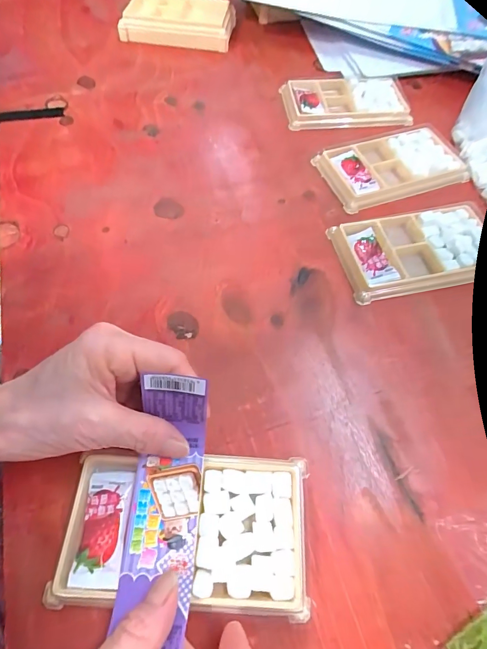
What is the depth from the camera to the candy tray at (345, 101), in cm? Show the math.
Edges: (283, 105), (405, 100)
Real span parallel to the image plane ≈ 13.9 cm
Span in pixels = √((405 - 283)² + (105 - 100)²) = 122 px
Focal length ≈ 360 px
Distance = focal length · real span / span in pixels = 360 · 13.9 / 122 = 41.0 cm
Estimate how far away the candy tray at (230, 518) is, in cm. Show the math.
Edges: (42, 593), (310, 604)
Real span parallel to the image plane ≈ 15.0 cm
Span in pixels = √((310 - 42)² + (604 - 593)²) = 268 px
Distance = focal length · real span / span in pixels = 360 · 15.0 / 268 = 20.1 cm
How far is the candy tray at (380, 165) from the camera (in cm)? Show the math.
Edges: (329, 187), (454, 151)
Real span parallel to the image plane ≈ 12.8 cm
Span in pixels = √((454 - 329)² + (187 - 151)²) = 130 px
Distance = focal length · real span / span in pixels = 360 · 12.8 / 130 = 35.4 cm
